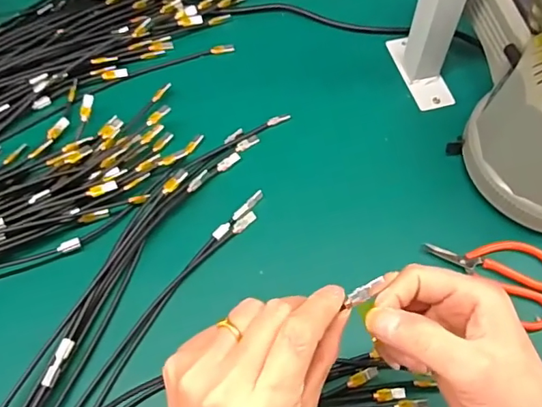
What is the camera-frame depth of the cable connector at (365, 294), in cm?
26.3
